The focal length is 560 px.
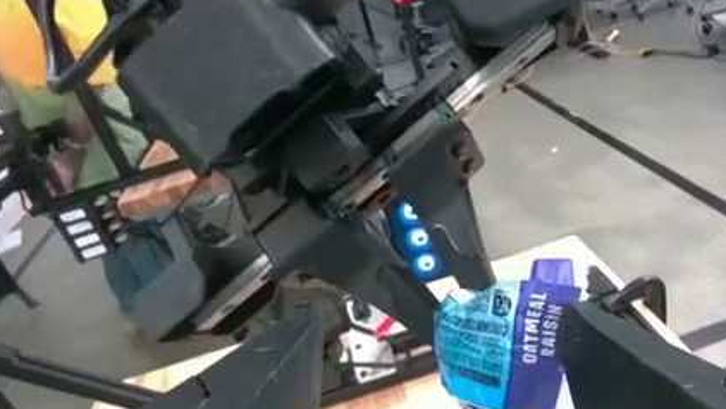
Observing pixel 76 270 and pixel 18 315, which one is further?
pixel 76 270

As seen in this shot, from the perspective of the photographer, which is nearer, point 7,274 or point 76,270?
point 7,274

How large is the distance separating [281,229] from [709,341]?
6.091ft

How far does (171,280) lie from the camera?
7.61 inches

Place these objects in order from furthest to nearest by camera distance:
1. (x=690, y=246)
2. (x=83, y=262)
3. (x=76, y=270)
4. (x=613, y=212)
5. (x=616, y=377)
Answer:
(x=76, y=270) → (x=613, y=212) → (x=690, y=246) → (x=83, y=262) → (x=616, y=377)

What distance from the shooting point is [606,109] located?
11.293 ft

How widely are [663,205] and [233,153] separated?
8.410ft

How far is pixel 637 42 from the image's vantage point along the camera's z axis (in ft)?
14.29

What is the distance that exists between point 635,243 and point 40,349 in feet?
9.03

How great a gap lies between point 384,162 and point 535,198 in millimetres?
2657

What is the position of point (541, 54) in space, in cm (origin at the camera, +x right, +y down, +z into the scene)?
(6.4, -5.4, 20.0)

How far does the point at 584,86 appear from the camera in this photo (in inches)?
153.46

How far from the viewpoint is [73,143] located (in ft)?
5.99

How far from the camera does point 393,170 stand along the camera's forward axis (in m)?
0.18

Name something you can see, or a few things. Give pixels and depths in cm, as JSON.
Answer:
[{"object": "blue bar", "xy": [508, 344], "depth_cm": 11.5}]

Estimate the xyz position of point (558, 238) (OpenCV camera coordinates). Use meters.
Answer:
(0.841, 0.143, 2.354)

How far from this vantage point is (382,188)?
0.20 metres

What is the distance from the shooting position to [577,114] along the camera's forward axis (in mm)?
3494
